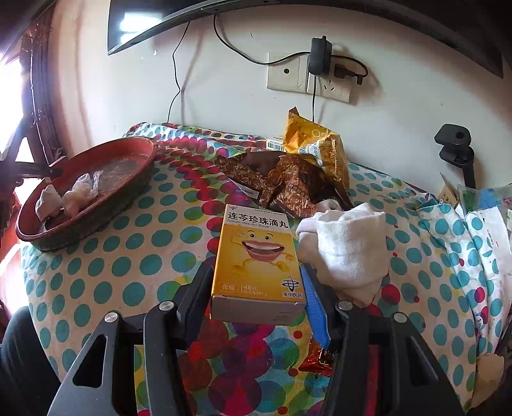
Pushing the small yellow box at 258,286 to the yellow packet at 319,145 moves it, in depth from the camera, farther
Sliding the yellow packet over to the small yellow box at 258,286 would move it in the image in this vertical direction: down.
